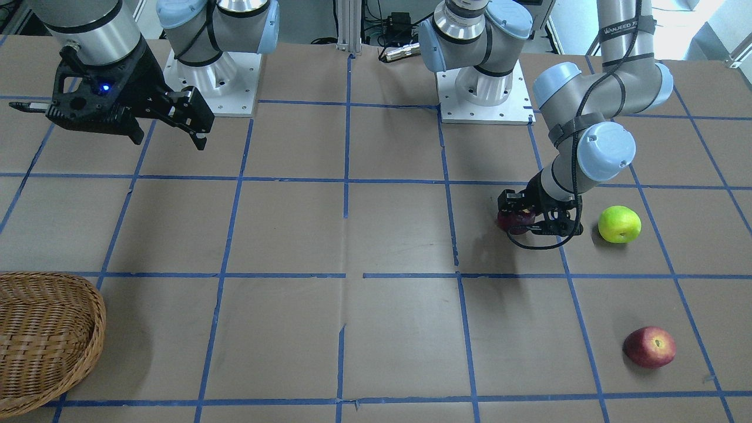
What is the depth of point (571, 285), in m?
0.86
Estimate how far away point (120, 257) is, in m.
0.85
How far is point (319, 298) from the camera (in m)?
0.83
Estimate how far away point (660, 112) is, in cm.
113.6
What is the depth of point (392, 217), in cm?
93.0
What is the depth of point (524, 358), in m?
0.79
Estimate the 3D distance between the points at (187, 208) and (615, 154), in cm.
83.1
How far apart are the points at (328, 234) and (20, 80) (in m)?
0.94
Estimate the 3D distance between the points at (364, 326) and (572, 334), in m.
0.41
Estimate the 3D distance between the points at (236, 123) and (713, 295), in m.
1.16
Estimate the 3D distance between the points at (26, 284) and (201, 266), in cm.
30.0
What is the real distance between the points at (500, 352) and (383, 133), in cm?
58.2
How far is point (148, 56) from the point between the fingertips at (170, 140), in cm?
15.4
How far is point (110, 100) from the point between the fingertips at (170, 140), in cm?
17.6
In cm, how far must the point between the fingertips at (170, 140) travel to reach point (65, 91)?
17.6
